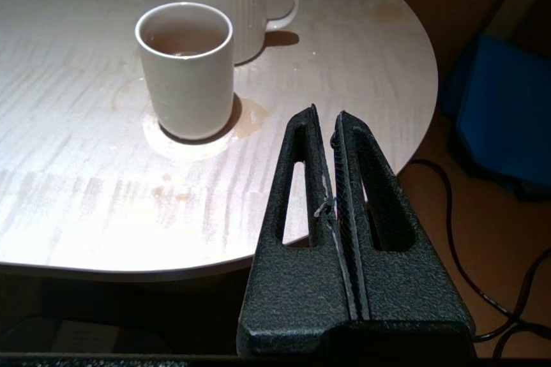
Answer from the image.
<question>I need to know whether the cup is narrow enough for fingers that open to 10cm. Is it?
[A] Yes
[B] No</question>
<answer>[A]</answer>
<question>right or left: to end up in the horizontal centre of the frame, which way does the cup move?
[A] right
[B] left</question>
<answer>[A]</answer>
